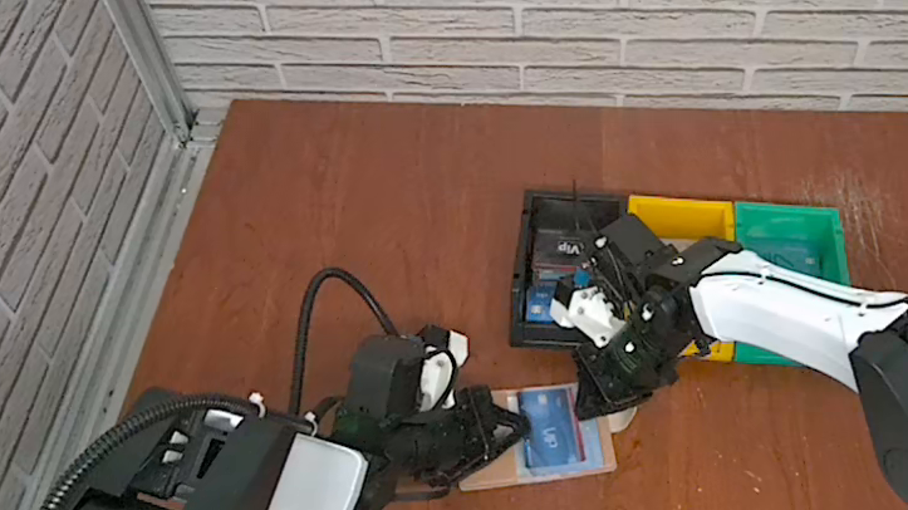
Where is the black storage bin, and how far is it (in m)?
(554, 229), 1.096 m
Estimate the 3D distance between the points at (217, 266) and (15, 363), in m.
0.232
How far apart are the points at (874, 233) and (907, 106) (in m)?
0.244
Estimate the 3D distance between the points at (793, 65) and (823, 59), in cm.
4.0
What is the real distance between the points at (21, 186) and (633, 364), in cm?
63.5
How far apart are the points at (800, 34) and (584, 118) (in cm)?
30.5
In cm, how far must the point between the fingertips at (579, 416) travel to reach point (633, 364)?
13.3
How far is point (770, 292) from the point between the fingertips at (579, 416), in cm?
34.8
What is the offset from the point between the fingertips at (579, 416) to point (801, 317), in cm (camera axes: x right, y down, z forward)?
15.5, -14.0, -31.4
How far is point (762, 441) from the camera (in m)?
0.952
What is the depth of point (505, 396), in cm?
97.1
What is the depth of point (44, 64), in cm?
95.7
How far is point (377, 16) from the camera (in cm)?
116.3
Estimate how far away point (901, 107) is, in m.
1.274
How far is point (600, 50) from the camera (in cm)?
121.2
